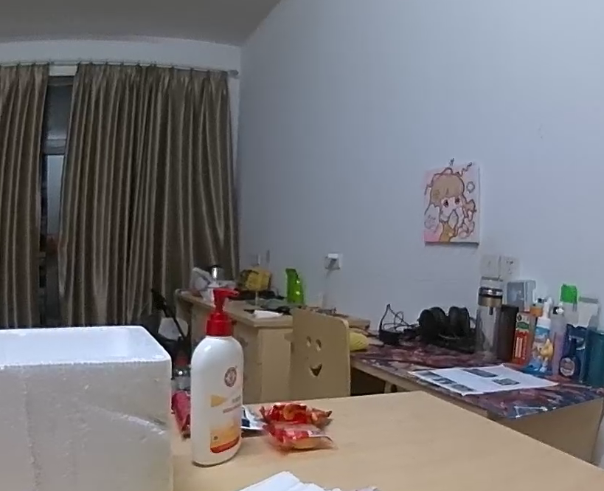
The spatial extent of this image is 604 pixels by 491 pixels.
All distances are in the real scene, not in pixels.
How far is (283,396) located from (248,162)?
232.3 centimetres

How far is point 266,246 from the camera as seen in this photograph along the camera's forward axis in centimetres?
327.7

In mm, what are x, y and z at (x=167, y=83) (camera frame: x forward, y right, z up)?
(3707, -1109, 1471)

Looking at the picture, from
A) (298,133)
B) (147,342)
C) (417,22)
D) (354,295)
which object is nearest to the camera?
(147,342)

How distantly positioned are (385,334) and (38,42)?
3783 mm

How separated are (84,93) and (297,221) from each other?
2.184m

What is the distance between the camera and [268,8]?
3.398m

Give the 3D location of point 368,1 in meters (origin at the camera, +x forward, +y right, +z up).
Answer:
(2.167, 0.377, 1.328)

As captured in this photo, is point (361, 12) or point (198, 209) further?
point (198, 209)

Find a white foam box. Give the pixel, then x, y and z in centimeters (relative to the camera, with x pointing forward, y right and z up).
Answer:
(54,436), at (24.6, -16.2, -11.9)

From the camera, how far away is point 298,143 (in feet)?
9.429

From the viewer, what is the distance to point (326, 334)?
3.934 feet

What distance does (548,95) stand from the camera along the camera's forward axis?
123.8 centimetres

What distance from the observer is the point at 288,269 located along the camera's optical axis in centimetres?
276.3

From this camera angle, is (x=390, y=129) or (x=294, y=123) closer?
(x=390, y=129)

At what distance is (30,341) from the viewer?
33.7 cm

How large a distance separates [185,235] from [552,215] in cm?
300.0

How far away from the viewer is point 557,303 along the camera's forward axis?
3.815 feet

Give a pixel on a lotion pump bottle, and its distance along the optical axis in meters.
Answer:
(217, 403), 0.451 meters
